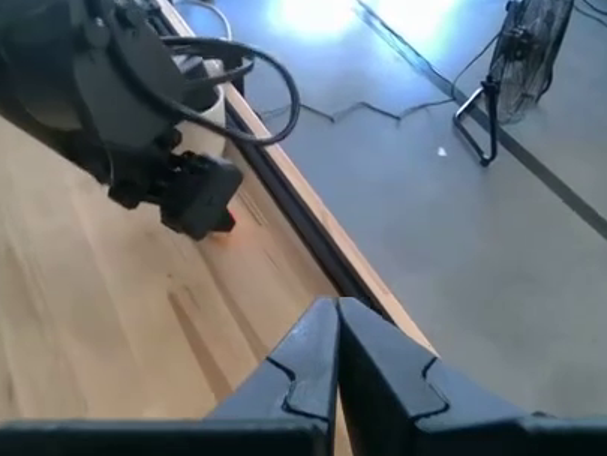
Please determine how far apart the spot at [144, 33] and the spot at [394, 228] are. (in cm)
143.6 cm.
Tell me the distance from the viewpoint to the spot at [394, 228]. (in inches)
63.9 in.
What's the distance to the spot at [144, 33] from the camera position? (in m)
0.244 m.
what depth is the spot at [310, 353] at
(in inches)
3.0 in.
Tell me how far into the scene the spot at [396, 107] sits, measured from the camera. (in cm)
201.0 cm.
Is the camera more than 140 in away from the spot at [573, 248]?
Nope.
